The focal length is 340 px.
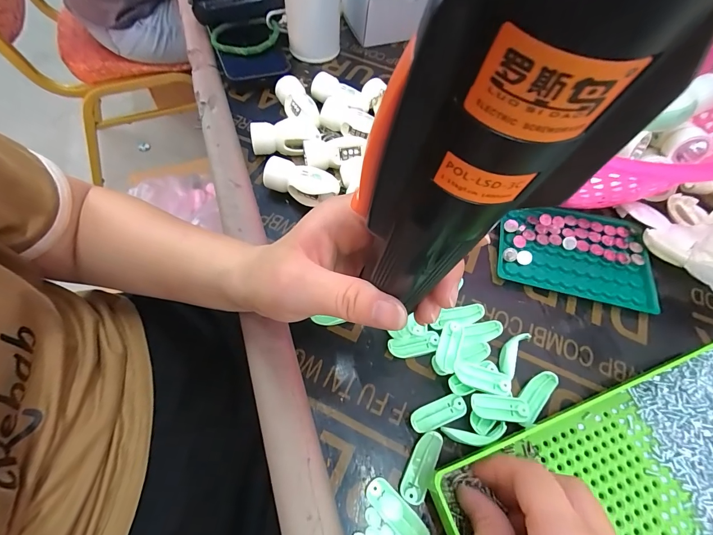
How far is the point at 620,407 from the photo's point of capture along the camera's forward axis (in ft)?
0.755

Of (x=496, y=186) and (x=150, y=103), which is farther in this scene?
(x=150, y=103)

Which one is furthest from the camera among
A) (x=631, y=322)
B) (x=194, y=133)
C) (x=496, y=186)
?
(x=194, y=133)

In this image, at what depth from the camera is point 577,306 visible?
0.919ft

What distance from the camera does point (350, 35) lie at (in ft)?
1.573

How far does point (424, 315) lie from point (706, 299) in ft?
0.942

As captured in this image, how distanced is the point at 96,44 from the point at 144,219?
932mm

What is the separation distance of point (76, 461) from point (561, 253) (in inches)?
15.74

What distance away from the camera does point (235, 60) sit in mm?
400

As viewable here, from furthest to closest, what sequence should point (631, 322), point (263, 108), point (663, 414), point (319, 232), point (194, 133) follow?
point (194, 133) → point (263, 108) → point (631, 322) → point (663, 414) → point (319, 232)

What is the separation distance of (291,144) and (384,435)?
0.882 feet

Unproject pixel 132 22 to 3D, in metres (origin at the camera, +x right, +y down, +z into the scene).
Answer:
(-0.521, -0.570, 0.800)

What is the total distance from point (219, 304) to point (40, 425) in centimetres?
13.4

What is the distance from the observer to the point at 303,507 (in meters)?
0.195

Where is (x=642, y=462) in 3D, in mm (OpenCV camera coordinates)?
(179, 122, 215)

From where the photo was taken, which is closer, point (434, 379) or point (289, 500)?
point (289, 500)

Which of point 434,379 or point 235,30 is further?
point 235,30

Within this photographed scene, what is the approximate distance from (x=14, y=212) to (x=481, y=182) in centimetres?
29.7

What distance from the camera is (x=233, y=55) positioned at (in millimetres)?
399

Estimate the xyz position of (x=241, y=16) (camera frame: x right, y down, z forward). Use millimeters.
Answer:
(-144, -313, 429)

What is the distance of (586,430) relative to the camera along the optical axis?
223 mm

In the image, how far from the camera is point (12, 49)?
2.567 feet

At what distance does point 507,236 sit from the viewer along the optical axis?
31.0 cm
